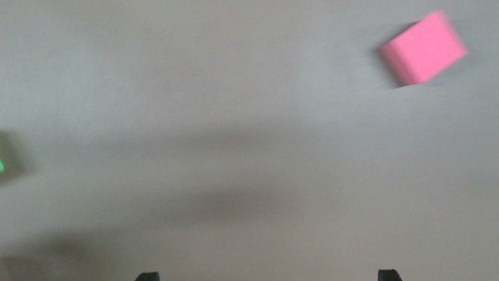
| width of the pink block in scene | 7.9 cm |
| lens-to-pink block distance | 41.3 cm |
